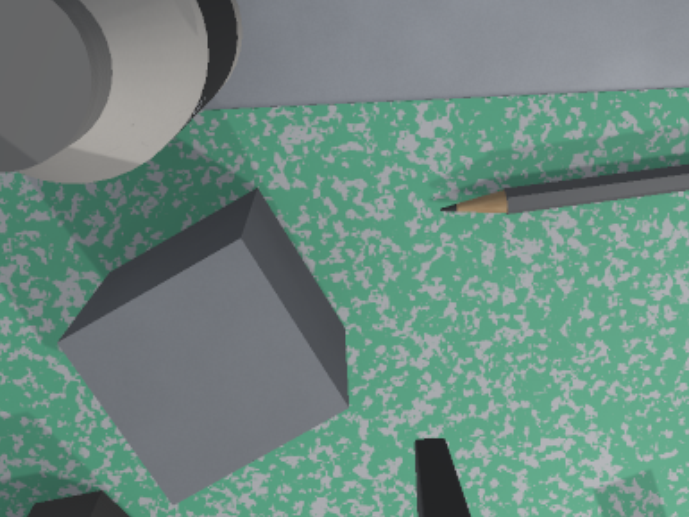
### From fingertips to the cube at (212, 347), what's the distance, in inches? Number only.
2.6

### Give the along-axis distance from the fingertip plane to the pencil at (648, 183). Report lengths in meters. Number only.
0.118

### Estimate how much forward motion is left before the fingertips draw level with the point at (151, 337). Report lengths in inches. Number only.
2.6

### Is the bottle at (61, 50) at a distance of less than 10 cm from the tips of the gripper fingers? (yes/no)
Yes.

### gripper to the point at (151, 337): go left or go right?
left

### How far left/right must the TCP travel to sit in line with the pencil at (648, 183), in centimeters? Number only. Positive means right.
12.3

